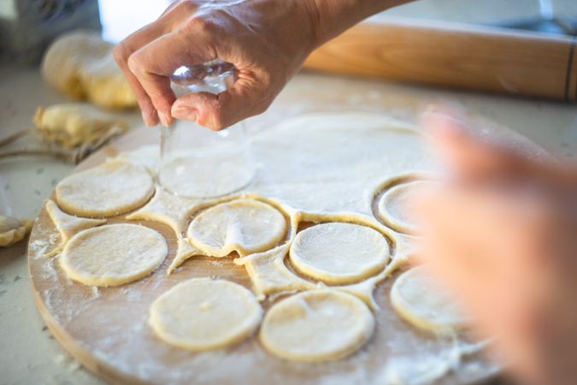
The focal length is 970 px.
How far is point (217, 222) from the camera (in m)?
0.67
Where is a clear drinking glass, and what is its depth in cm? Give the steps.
Location: (203, 145)
Opposite edges: (205, 63), (205, 197)
Size in the image = 197 − 63 = 134 px
Actual size ≈ 10.3 cm
Depth = focal length × actual size / size in the image = 970 × 10.3 / 134 = 74.6 cm
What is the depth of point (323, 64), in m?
0.91
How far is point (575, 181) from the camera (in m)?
0.48
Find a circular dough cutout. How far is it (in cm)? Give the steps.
Location: (317, 326)
Opposite edges: (260, 333), (373, 319)
Size in the image = √((373 − 260)² + (333 − 319)²) = 114 px
Actual size ≈ 6.8 cm
Depth = focal length × actual size / size in the image = 970 × 6.8 / 114 = 57.9 cm
